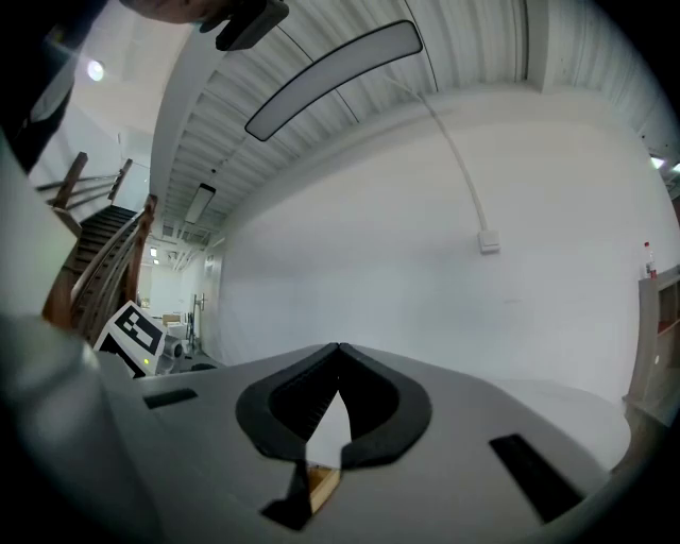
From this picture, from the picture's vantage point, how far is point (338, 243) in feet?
3.237

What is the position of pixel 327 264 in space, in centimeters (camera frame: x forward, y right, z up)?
(101.0, -9.2, 2.1)

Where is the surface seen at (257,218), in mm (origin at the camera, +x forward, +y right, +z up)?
(1693, -982, 569)

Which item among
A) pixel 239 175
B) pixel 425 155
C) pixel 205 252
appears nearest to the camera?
pixel 425 155

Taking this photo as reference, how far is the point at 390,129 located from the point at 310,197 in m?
0.785

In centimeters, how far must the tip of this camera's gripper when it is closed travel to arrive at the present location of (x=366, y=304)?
74.7

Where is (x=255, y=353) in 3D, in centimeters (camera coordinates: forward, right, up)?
(135.5, -85.3, -84.6)

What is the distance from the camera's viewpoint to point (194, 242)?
3054 mm

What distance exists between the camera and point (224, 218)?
2.556 metres

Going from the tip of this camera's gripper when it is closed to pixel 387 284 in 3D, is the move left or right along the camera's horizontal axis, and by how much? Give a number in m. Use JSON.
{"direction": "right", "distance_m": 0.231}

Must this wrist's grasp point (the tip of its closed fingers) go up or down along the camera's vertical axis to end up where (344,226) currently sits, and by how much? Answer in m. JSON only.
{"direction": "up", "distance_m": 0.306}

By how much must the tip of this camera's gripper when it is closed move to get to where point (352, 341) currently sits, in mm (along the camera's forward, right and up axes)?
(730, 61, -357)

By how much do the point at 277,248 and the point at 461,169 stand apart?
141.4 centimetres

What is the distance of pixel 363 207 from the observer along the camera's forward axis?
92.5 cm

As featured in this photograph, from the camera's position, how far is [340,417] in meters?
0.690

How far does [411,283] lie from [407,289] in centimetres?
3.6

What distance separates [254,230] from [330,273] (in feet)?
4.128

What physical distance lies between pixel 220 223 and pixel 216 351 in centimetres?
227.5

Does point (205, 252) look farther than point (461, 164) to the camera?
Yes

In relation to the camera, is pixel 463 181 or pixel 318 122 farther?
pixel 318 122

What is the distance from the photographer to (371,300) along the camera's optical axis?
0.815m

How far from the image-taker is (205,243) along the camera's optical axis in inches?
125.09

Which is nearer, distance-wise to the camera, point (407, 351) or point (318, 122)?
point (407, 351)

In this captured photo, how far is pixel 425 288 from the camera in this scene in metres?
0.677

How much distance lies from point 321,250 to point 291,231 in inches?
15.70

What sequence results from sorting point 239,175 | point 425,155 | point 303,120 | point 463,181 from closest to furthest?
point 463,181, point 425,155, point 303,120, point 239,175

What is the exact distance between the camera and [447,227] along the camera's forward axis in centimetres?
65.2
